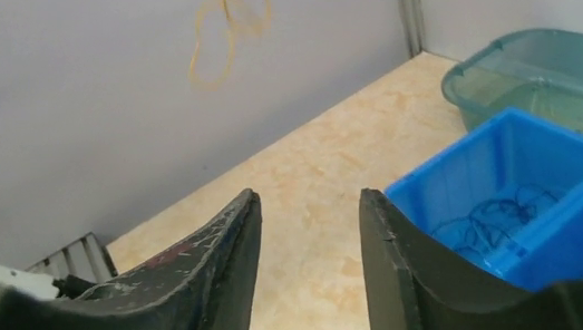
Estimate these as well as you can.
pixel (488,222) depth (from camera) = 58.7 cm
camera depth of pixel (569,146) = 51.4 cm
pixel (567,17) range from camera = 70.5 cm
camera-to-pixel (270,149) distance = 85.8 cm
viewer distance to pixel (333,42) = 91.4 cm
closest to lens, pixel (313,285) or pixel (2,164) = Pixel (313,285)
